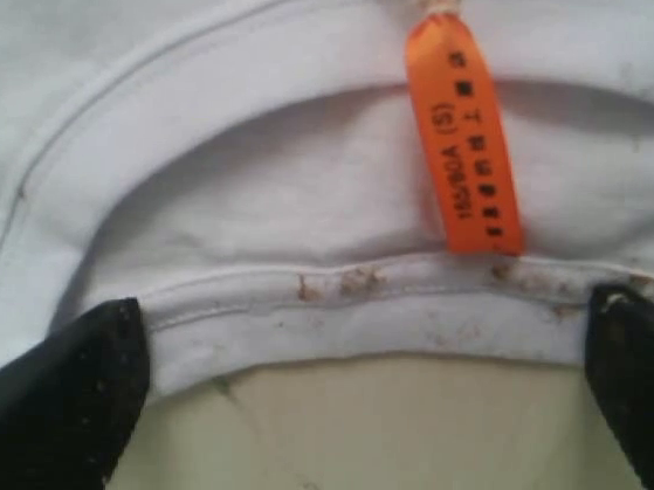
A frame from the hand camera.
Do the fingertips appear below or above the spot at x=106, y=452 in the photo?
above

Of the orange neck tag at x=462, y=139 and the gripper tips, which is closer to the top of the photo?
the orange neck tag at x=462, y=139

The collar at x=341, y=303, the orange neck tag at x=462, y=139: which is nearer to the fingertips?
collar

